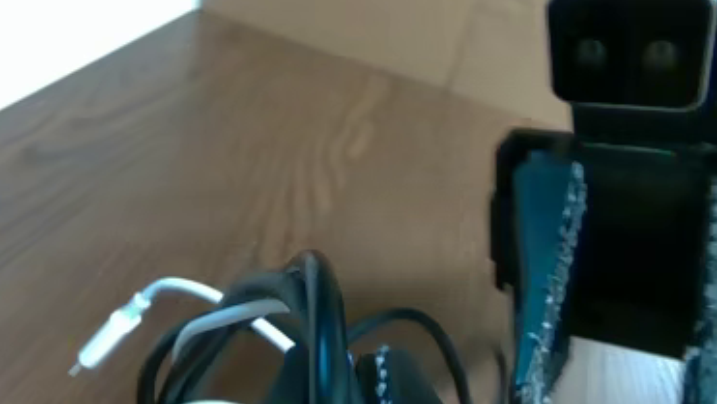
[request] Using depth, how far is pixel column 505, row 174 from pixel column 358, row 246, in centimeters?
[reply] About 37.7 cm.
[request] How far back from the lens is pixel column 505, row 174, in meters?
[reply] About 0.222 m.
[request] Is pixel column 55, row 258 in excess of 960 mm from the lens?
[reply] No.
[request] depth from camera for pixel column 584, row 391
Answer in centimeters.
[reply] About 51.3 cm.
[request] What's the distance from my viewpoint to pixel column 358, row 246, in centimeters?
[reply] About 59.2 cm.
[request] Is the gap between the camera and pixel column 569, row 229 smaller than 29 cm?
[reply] Yes.
